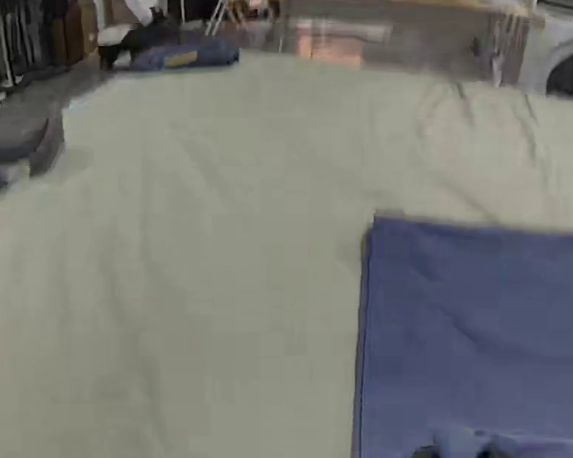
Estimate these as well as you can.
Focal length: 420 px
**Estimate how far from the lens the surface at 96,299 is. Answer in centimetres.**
38.2 cm, roughly.

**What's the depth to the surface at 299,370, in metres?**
Looks like 0.302 m.

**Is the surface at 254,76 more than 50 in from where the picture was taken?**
Nope

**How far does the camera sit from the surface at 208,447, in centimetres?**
The depth is 26.0 cm.

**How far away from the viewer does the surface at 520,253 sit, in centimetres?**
The depth is 37.8 cm.

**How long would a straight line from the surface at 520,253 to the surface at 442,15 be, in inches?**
Close to 42.7 in.

